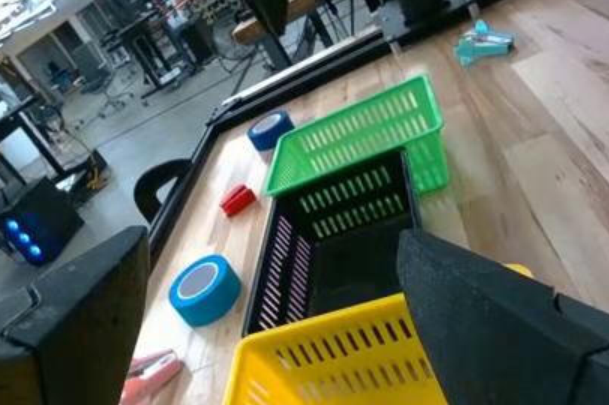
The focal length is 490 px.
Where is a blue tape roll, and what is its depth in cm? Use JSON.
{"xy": [206, 288], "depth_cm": 40.9}
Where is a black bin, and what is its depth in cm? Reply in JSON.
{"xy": [339, 221], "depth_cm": 40.1}
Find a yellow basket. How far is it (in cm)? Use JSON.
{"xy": [332, 375], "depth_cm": 27.0}
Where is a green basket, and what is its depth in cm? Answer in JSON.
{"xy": [392, 120], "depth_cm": 45.9}
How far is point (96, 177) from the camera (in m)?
4.063
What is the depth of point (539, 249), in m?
0.288
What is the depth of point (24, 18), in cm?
434.3
